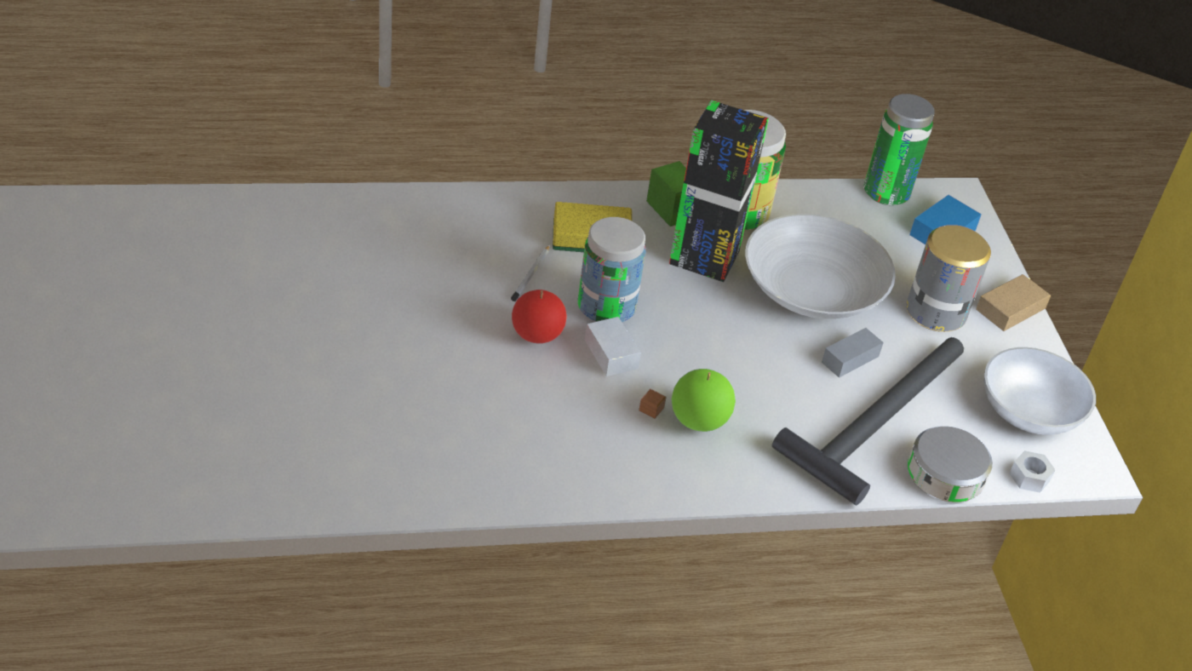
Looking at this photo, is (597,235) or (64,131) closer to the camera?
(597,235)

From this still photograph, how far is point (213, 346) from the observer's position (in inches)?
65.83

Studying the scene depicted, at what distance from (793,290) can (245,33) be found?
2.240 m

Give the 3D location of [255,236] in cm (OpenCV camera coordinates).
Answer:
(-40.4, -11.8, 181.1)

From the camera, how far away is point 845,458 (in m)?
1.631

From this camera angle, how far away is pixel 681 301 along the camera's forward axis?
1.805 metres

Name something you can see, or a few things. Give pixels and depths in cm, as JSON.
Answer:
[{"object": "bowl", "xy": [1038, 391], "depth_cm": 175.1}, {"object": "hammer", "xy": [863, 427], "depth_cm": 165.2}]

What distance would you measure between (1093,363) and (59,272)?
150.3 centimetres

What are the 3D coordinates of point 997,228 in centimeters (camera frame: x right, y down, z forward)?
(51.8, -13.8, 197.1)

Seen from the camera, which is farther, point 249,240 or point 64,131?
point 64,131

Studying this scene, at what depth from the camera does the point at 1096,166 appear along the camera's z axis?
3.645 m

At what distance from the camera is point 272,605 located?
8.207 ft

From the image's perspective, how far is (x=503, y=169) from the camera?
11.149ft

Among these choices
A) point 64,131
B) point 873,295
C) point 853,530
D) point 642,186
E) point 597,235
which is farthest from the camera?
point 64,131

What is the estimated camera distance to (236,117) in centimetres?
343.4

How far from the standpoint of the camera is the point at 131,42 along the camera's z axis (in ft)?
11.821

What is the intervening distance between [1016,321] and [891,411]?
0.834 feet

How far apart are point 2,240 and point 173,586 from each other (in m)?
0.912
